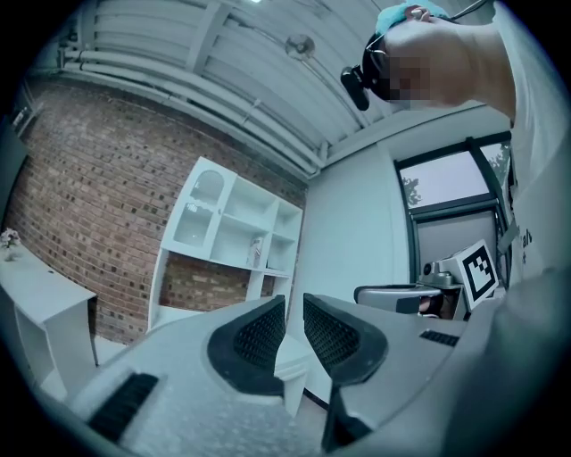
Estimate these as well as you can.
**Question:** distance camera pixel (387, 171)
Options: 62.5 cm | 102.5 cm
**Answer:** 102.5 cm

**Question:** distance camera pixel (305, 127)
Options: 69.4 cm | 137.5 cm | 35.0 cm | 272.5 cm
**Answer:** 137.5 cm

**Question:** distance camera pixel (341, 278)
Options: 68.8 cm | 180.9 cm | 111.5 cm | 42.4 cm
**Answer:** 111.5 cm

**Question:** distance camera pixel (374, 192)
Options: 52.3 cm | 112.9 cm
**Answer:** 112.9 cm

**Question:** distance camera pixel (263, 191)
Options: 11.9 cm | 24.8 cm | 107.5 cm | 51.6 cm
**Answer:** 107.5 cm

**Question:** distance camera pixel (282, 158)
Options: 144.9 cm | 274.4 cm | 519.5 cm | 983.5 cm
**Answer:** 144.9 cm

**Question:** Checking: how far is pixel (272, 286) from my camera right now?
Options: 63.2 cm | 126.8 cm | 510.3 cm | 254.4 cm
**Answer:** 126.8 cm

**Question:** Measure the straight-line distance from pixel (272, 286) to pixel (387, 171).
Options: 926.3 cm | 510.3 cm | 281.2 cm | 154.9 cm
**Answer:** 154.9 cm

